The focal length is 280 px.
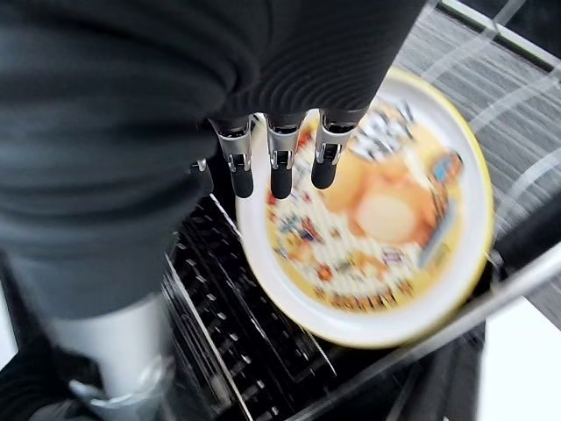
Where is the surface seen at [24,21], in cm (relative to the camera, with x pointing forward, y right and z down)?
(3.5, -3.1, -2.6)

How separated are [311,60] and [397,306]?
21.5 cm

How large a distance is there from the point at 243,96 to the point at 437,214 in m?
0.210

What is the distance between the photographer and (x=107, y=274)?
0.061m

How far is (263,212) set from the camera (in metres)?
0.273

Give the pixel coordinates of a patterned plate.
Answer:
(378, 238)

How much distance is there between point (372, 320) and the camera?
0.753 feet

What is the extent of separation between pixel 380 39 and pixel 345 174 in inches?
7.48

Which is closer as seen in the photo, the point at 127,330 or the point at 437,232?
the point at 127,330

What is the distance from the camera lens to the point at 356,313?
239 mm

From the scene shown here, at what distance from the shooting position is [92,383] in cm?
9.2

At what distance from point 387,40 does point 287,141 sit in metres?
0.075

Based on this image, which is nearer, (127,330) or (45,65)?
(45,65)

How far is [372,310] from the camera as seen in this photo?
0.234 metres

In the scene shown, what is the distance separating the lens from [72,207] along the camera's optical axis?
47mm

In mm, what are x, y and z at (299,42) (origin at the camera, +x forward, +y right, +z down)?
(57, 7, -38)

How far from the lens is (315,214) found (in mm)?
262

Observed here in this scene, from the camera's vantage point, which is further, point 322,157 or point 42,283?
point 322,157
